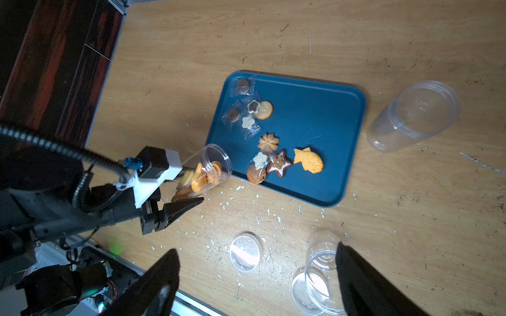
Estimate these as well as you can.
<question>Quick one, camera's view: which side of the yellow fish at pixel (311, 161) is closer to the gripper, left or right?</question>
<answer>left</answer>
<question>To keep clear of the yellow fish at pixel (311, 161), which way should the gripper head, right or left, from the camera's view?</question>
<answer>left</answer>
